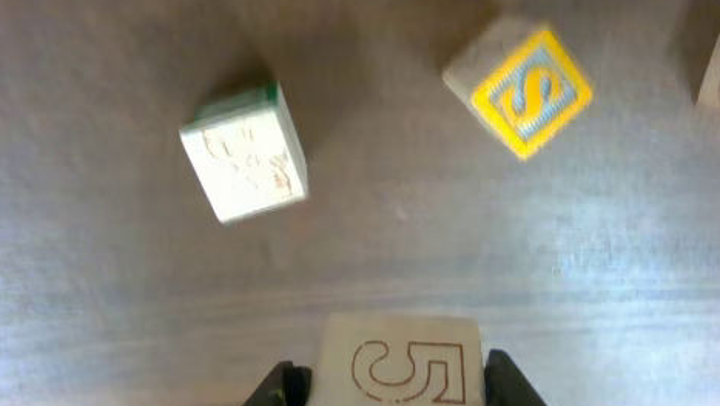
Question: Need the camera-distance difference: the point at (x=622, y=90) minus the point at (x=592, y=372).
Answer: -0.070 meters

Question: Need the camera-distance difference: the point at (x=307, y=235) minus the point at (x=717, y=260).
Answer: -0.038 meters

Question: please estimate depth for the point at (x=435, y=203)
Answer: 0.201 meters

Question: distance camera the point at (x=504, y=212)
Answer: 0.208 meters

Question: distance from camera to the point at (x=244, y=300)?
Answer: 0.209 meters

